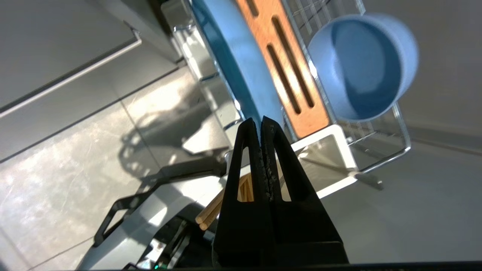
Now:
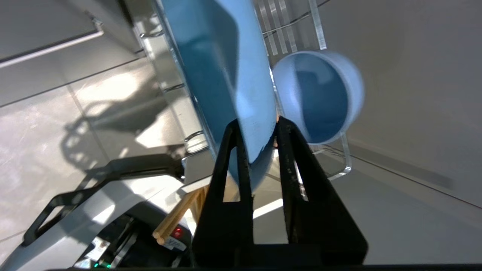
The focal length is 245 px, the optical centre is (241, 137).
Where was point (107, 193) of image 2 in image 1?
[159, 196]
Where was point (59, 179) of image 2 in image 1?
[119, 187]
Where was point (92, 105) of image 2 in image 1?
[142, 117]
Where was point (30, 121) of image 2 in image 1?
[93, 136]
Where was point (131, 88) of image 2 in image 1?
[175, 98]
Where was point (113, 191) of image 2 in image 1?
[164, 194]
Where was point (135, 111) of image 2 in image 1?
[180, 119]
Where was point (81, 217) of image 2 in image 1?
[139, 219]
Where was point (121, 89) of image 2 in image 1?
[165, 100]
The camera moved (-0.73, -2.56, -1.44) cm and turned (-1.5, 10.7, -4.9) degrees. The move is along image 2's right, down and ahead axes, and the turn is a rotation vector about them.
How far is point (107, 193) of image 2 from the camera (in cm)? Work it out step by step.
Same point in image 1: (159, 196)
Lens distortion: small
Corrected for the turn = (159, 196) rotated by (1.5, -10.7, 4.9) degrees = (100, 184)
Shift in y = 184 − 193 = -9 px, too small to triangulate
Estimated depth ≈ 64.0 cm
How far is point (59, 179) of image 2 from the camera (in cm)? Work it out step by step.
Same point in image 1: (119, 187)
Lens distortion: small
Corrected for the turn = (119, 187) rotated by (1.5, -10.7, 4.9) degrees = (52, 172)
Shift in x = 52 − 59 = -7 px, too small to triangulate
Estimated depth ≈ 84.9 cm
